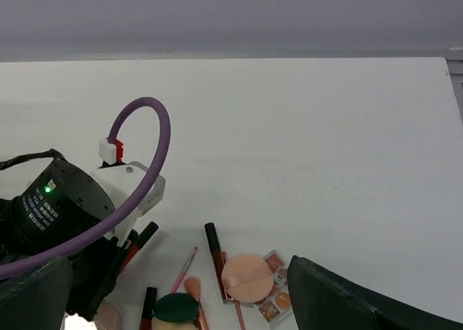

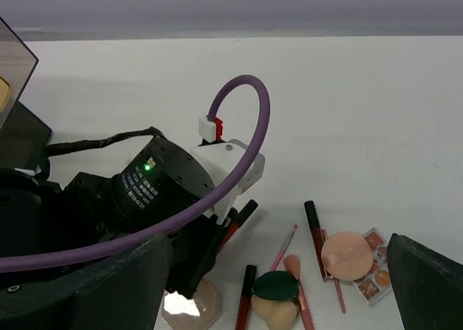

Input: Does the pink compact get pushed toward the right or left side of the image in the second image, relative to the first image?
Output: right
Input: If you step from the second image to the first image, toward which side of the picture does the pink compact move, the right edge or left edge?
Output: left edge
